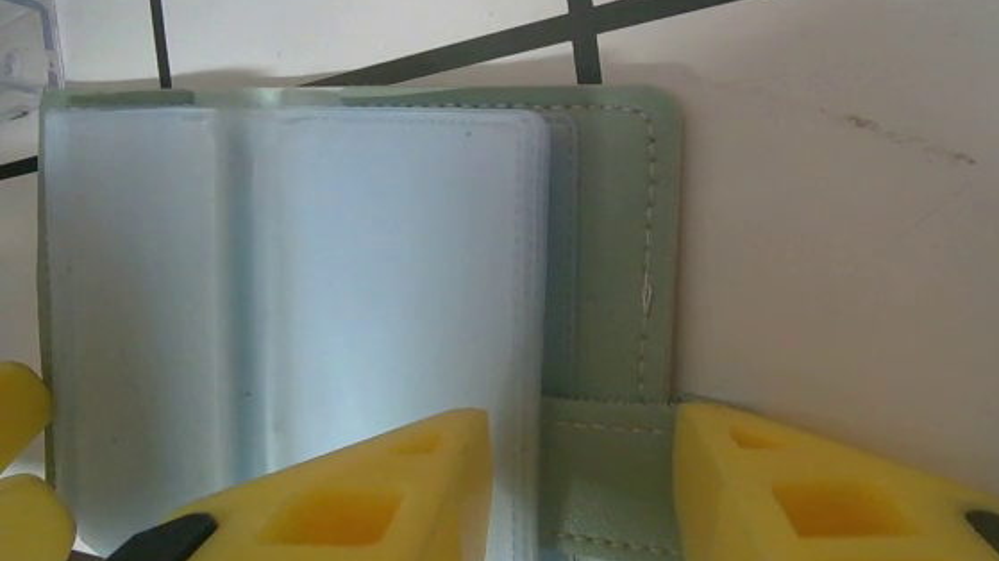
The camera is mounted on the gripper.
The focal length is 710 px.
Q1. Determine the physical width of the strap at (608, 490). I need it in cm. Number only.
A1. 1.8

